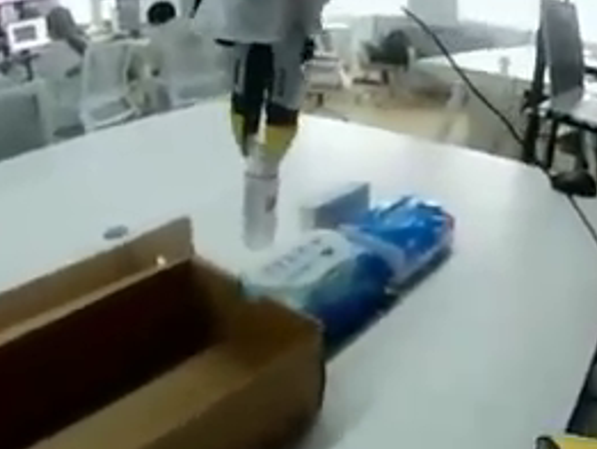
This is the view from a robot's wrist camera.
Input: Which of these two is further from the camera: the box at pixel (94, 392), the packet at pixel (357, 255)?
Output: That's the packet.
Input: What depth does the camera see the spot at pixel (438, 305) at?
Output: I'd estimate 0.504 m.
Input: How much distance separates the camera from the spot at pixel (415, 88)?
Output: It's about 4.728 m away.
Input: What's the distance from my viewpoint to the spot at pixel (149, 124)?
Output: About 1.204 m.
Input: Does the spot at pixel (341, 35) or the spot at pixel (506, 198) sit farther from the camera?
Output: The spot at pixel (341, 35) is the farther one.
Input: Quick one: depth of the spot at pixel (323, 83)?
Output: I'd say 4.349 m.
